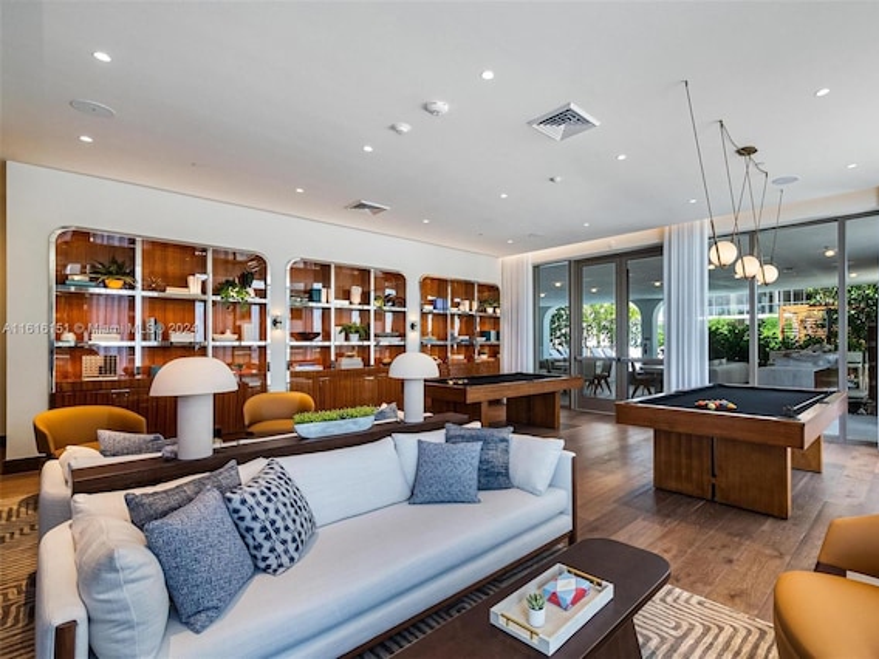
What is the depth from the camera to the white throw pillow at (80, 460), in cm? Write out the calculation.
Edge pixels: (63, 477), (100, 452)
Real span parallel to the image plane ~ 23.9 cm
Span in the image = sqrt((100 - 63)**2 + (477 - 452)**2) = 45 px
Focal length ~ 450 px
Distance = focal length * real span / span in the image = 450 * 23.9 / 45 = 239.0 cm
